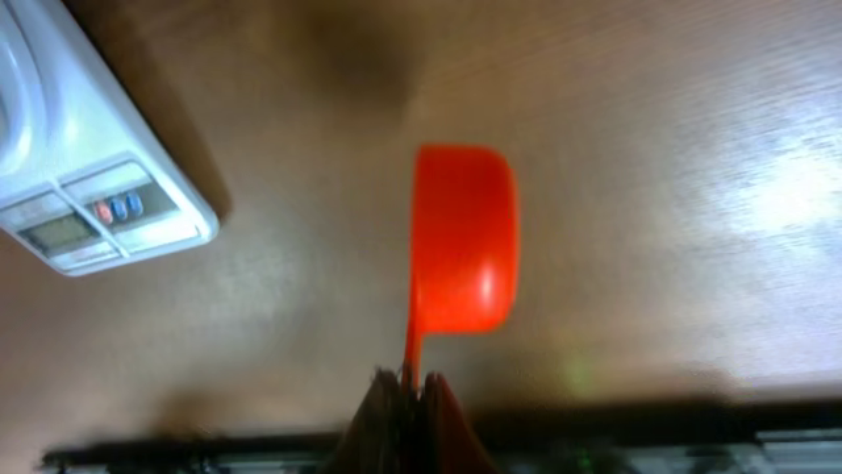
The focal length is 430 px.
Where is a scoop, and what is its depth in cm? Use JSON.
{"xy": [463, 278], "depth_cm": 9.9}
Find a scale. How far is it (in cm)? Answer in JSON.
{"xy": [103, 210], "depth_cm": 25.4}
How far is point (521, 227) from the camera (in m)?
0.220
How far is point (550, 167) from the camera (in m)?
0.199
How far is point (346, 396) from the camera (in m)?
0.341
